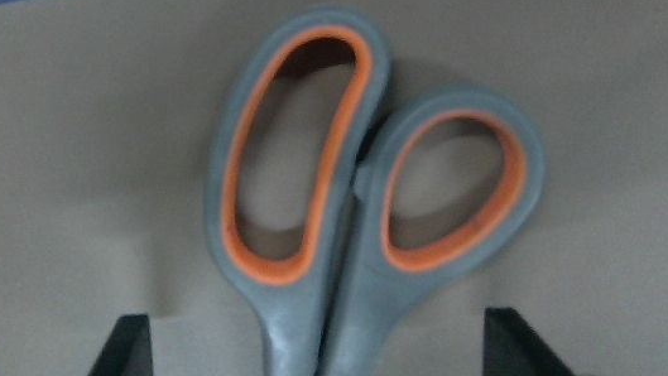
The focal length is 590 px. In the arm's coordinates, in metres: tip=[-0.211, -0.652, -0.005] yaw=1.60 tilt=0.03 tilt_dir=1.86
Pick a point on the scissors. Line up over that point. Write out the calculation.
Scissors: at (325, 334)
Where the gripper would land: (313, 326)
Gap right in the image ≈ 0.002 m
Gap up in the image ≈ 0.002 m
Image right, in the arm's axes = (cos(yaw), sin(yaw)) = (cos(1.60), sin(1.60)) = (-0.029, 1.000)
Image up, in the arm's axes = (-sin(yaw), cos(yaw)) = (-1.000, -0.029)
Move = gap right · image right + gap up · image up = 0.002 · (-0.029, 1.000) + 0.002 · (-1.000, -0.029) = (-0.002, 0.002) m
New position = tip + move = (-0.211, -0.652) + (-0.002, 0.002) = (-0.213, -0.650) m
Distance to move = √((-0.002)² + 0.002²) = 0.003 m
Lined up already (within 0.02 m)? 0.003 < 0.02, so yes
